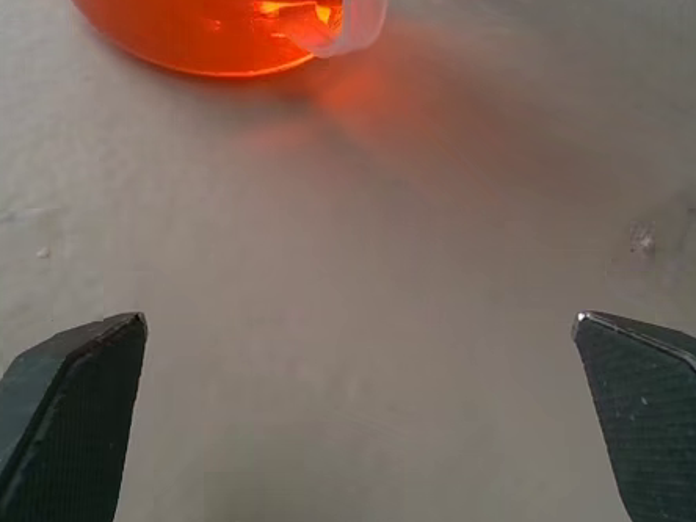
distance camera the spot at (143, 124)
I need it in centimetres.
16.3 centimetres
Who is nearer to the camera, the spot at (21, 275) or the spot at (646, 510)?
the spot at (646, 510)
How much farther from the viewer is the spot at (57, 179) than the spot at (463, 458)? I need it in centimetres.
2.4 centimetres
